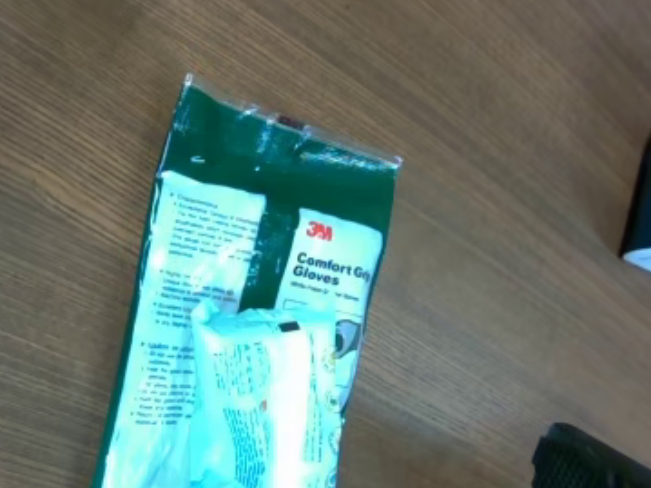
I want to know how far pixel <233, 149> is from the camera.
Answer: 28.0 cm.
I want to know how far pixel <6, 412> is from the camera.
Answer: 23.7 cm.
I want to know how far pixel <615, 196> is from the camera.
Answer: 45.0 cm.
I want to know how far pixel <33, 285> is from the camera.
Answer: 24.2 cm.
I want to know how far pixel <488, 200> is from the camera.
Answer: 38.6 cm.
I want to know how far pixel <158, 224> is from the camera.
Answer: 25.9 cm.
